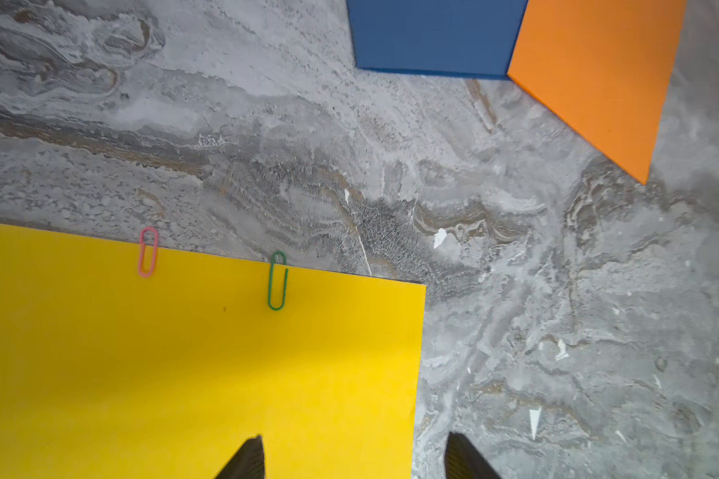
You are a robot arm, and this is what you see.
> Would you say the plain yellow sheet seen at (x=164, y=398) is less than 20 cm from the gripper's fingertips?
Yep
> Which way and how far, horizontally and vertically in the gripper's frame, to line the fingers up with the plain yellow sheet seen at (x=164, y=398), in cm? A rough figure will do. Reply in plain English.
In the end effector's frame, pointing the fingers straight at the plain yellow sheet seen at (x=164, y=398) calls for a shift of 9 cm to the left and 2 cm down.
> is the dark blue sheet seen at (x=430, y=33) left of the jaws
Nope
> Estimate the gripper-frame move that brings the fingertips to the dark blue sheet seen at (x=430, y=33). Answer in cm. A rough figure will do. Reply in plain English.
In the gripper's frame, the offset from the fingertips to the dark blue sheet seen at (x=430, y=33) is 5 cm to the right, 13 cm up and 17 cm forward.
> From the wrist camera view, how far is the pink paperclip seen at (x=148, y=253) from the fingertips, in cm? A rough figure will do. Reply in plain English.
Measured from the fingertips, the pink paperclip seen at (x=148, y=253) is 12 cm away.
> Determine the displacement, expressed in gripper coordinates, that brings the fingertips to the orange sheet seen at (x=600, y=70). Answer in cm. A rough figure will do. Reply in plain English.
The fingertips will meet the orange sheet seen at (x=600, y=70) after a gripper-frame move of 19 cm to the right, 11 cm up and 21 cm forward.
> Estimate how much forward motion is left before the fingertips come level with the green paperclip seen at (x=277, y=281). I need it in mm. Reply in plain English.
Counting only the direction the gripper points, the green paperclip seen at (x=277, y=281) is ahead of the jaw tips by 76 mm.
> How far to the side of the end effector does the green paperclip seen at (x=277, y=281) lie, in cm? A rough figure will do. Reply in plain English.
Taken left-right from the claw, the green paperclip seen at (x=277, y=281) is located 4 cm to the left.
